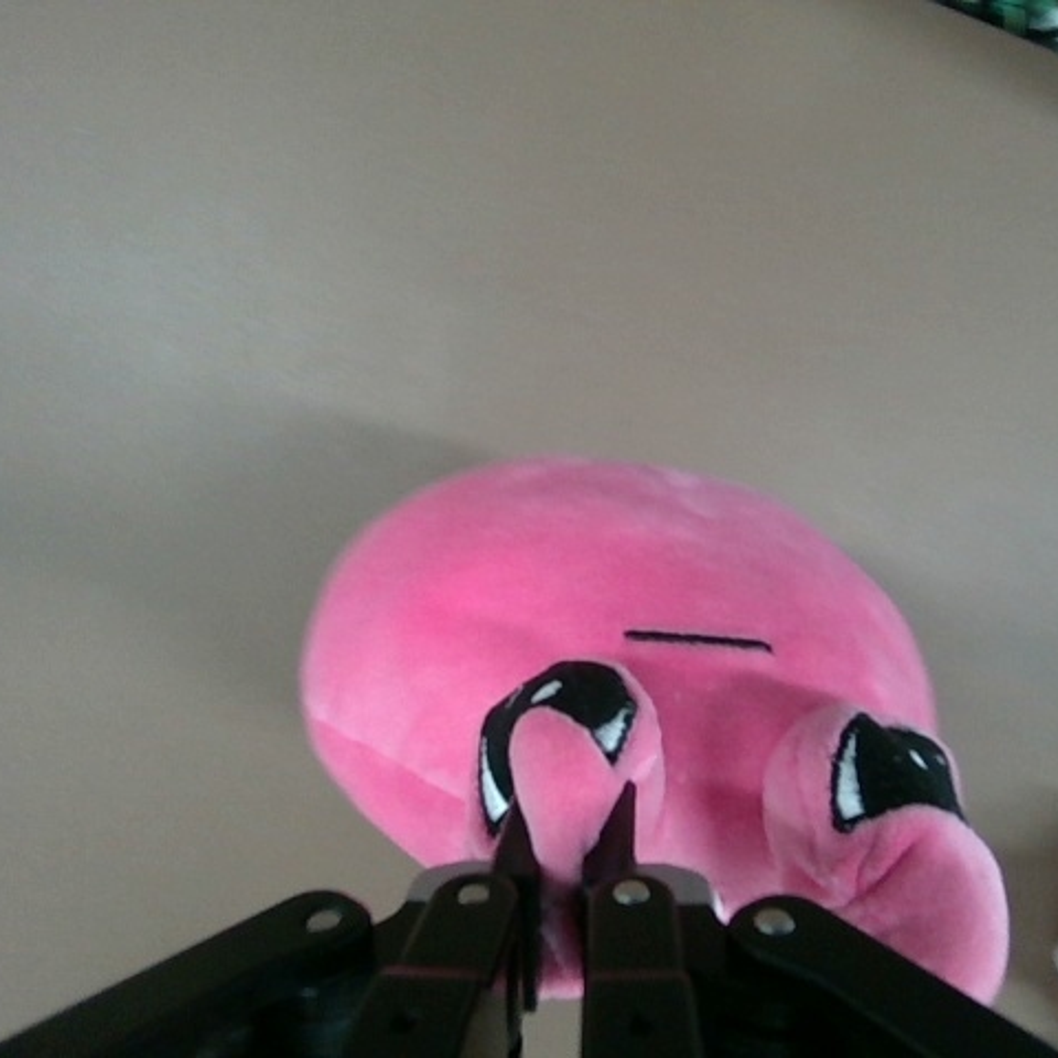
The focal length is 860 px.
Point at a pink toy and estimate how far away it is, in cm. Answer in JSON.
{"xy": [554, 633], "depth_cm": 20.1}
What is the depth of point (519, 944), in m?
0.118
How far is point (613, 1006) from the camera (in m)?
0.088
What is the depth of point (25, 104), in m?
0.397
